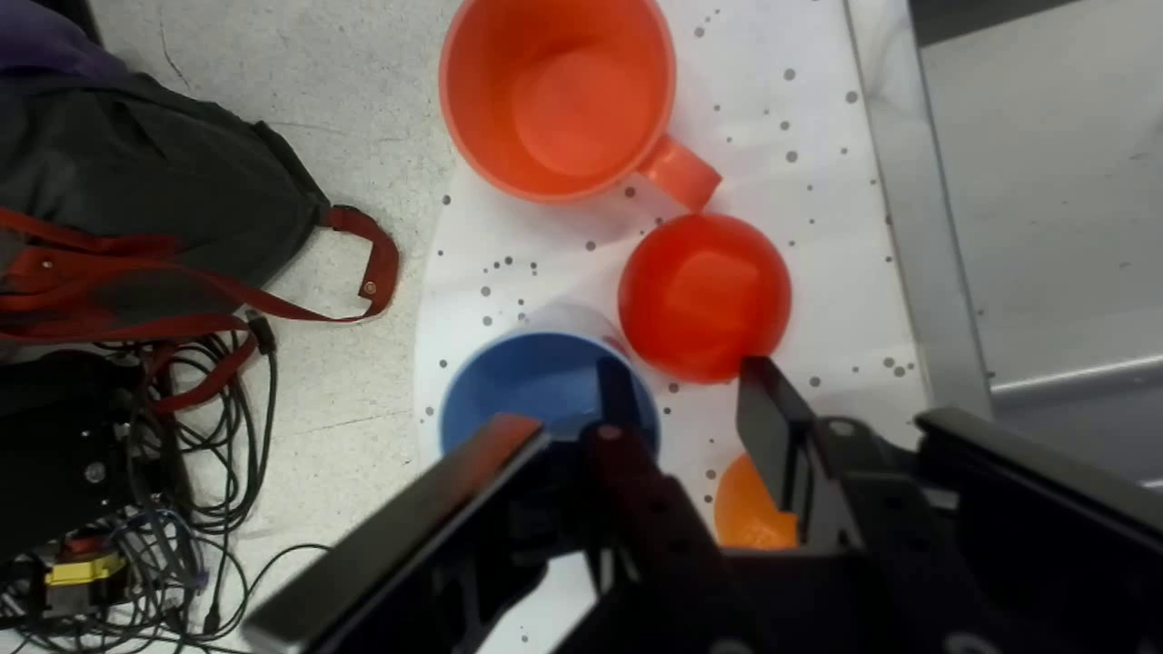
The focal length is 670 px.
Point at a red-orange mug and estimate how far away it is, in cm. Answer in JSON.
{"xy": [573, 101], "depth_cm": 19.4}
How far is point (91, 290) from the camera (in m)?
0.601
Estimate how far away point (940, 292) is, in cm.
18.1
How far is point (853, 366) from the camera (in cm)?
19.3
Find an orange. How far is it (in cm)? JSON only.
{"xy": [744, 509], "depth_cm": 17.7}
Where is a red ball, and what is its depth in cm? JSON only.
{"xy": [704, 295], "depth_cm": 16.6}
